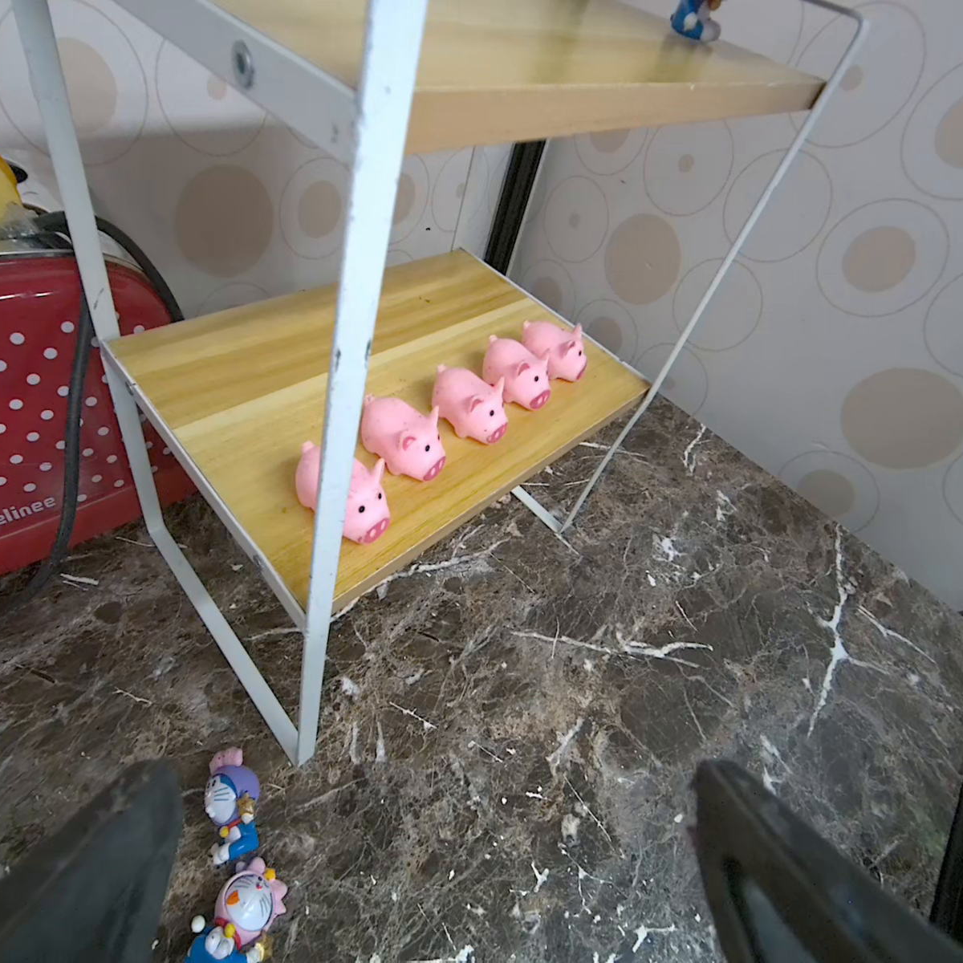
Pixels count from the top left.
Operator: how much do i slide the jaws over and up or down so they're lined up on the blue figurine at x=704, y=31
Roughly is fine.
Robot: Right by 0.13 meters, up by 0.15 meters
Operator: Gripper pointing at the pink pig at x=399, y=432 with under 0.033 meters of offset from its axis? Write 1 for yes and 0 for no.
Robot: 1
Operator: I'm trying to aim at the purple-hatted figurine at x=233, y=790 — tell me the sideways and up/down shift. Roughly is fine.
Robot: Left by 0.11 meters, down by 0.18 meters
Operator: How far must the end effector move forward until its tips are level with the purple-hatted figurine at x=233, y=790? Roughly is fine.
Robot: 0.13 meters
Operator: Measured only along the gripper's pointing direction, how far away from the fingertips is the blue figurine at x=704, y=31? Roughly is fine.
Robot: 0.26 meters
